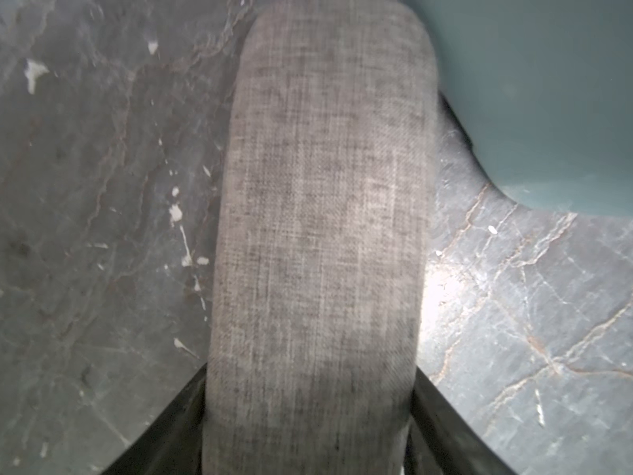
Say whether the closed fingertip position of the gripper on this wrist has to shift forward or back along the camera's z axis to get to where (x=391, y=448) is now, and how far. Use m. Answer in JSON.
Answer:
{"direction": "back", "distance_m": 0.026}

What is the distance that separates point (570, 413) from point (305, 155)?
14.4 cm

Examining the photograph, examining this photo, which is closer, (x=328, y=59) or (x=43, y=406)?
(x=328, y=59)

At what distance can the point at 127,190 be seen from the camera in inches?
3.85

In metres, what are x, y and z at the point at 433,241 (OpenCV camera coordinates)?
(0.046, 0.001, 0.106)

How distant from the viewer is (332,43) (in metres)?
0.07

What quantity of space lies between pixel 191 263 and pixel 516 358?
0.13m

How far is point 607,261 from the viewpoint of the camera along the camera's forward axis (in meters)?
0.11

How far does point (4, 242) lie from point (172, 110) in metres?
0.08

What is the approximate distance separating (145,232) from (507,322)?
14.6 cm

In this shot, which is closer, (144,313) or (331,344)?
(331,344)

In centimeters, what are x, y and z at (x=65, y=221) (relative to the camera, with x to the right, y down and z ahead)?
(-9.6, -0.6, 9.7)

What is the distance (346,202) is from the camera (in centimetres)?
6.5

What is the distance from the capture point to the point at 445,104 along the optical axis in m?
0.10

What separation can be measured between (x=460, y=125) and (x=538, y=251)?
56 mm

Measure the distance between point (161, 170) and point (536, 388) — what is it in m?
0.17

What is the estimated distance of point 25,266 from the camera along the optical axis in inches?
3.85

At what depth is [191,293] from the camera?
0.335ft

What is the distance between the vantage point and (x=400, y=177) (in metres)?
0.07

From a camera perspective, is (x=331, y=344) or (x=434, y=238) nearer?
(x=331, y=344)

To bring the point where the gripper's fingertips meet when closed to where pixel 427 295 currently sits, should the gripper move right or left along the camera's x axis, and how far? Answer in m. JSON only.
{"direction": "right", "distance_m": 0.047}

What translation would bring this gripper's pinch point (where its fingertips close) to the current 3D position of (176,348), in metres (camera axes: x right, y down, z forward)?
(-0.051, -0.006, 0.006)

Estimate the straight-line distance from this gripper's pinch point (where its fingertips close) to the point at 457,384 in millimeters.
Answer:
62

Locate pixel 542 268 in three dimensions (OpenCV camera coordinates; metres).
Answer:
(0.089, 0.011, 0.109)

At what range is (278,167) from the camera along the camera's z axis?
65 mm
